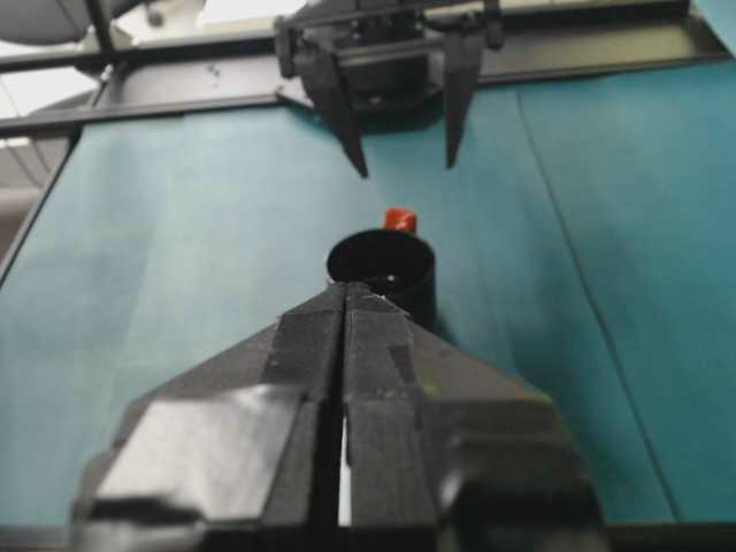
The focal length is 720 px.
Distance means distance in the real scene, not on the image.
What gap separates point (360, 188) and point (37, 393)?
1.067ft

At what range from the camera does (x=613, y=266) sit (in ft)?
1.811

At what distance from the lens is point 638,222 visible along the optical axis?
1.945ft

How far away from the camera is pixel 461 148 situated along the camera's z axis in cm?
70.6

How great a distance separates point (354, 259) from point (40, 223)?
38.6 centimetres

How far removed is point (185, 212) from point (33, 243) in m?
0.137

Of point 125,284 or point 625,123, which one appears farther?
point 625,123

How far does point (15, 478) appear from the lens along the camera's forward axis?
0.440m

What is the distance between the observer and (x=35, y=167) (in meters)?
0.808

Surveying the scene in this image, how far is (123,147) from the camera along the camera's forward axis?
0.767m

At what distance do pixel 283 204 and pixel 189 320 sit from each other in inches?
6.43

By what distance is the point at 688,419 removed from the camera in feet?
1.428

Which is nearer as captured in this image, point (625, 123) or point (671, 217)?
point (671, 217)

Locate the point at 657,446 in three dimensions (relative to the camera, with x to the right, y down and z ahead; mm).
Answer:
(162, 81, 421)

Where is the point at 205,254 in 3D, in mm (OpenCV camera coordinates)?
(-148, -46, 604)

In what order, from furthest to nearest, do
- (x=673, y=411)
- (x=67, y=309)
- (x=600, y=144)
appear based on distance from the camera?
(x=600, y=144), (x=67, y=309), (x=673, y=411)

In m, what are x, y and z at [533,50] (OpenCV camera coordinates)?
(0.183, -0.317, 0.873)

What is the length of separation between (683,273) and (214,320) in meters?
0.354

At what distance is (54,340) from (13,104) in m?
0.645

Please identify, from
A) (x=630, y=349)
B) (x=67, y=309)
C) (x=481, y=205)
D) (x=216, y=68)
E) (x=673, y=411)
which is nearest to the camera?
(x=673, y=411)

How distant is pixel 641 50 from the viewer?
0.851m

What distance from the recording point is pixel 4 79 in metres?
1.016

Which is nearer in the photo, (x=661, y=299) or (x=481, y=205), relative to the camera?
(x=661, y=299)
